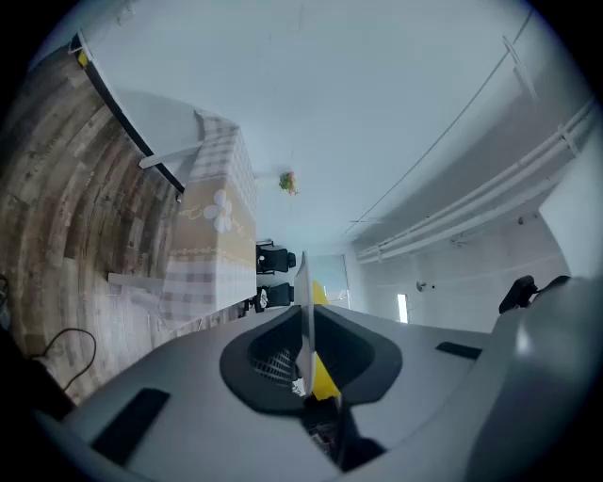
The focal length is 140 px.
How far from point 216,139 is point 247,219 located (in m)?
0.501

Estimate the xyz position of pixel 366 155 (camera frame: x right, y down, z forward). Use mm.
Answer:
(477, -640, 953)

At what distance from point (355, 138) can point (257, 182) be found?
80.5 cm

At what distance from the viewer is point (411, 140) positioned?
30.62 inches

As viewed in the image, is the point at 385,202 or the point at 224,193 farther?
the point at 385,202

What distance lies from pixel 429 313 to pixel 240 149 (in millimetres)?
3683

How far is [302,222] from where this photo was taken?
6.803 feet

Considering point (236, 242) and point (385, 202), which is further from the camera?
point (385, 202)

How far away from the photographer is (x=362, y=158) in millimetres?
980

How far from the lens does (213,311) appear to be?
39.0 cm

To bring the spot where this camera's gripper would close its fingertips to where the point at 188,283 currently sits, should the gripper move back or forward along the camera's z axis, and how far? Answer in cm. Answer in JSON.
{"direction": "forward", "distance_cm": 29.3}

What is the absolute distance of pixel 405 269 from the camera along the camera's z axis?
2.607m

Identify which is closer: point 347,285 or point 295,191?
point 295,191

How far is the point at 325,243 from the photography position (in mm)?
3326

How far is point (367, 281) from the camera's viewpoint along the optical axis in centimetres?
330.7

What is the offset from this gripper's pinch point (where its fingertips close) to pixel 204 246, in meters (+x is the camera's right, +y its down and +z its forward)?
(-0.362, -0.027, 0.335)

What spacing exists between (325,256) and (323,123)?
294.3 centimetres

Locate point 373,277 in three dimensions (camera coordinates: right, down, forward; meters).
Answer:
(1.742, 0.977, 3.341)

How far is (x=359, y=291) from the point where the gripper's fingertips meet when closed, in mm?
3613

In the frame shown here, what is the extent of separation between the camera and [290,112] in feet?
2.017

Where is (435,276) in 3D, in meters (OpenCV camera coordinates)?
(2.509, 0.721, 2.115)

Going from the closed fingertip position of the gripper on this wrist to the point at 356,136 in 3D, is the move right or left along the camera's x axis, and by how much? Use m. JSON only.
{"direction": "right", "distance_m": 0.332}

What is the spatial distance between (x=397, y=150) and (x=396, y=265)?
2.754 metres

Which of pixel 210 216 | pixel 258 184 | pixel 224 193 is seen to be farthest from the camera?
pixel 258 184

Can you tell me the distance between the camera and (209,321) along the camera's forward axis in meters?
1.365

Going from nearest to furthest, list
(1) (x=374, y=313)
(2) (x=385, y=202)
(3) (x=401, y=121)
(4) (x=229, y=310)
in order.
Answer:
(3) (x=401, y=121), (2) (x=385, y=202), (4) (x=229, y=310), (1) (x=374, y=313)

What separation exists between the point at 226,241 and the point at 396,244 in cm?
245.6
